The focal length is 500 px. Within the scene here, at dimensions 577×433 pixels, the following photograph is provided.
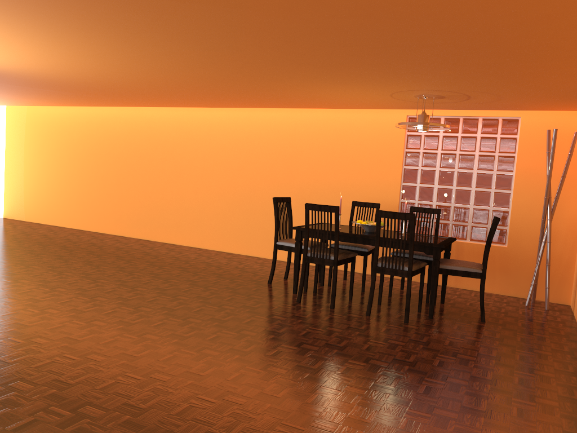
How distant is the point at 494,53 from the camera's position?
261 centimetres

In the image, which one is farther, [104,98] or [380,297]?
[104,98]

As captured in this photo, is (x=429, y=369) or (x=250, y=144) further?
(x=250, y=144)

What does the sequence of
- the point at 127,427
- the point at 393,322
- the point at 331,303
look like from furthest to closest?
the point at 331,303, the point at 393,322, the point at 127,427

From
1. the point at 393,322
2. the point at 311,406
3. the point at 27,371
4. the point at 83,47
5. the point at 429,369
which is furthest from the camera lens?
the point at 393,322

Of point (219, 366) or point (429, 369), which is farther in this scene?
point (429, 369)

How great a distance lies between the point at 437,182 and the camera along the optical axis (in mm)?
5099

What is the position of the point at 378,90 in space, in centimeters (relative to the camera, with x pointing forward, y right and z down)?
(389, 70, -98)

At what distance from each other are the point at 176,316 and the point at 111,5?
1.98 meters

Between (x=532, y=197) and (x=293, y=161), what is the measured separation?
99.2 inches

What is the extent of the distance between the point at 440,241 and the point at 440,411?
1.93 m

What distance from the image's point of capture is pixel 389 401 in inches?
91.1

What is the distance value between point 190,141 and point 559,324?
4.56m

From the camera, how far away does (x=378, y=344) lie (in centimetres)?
311

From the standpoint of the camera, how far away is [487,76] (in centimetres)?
316

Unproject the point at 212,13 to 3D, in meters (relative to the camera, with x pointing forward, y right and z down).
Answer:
(2.28, -0.35, -0.93)

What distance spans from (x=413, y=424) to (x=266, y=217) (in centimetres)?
402

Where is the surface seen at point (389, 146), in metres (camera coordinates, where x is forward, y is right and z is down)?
(5.28, 1.06, -0.74)

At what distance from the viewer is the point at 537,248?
4.72 meters

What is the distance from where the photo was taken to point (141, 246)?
618cm

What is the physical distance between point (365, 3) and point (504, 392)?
1971 millimetres

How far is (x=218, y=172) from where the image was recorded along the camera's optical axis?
20.4 feet

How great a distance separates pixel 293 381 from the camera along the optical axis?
2458 mm
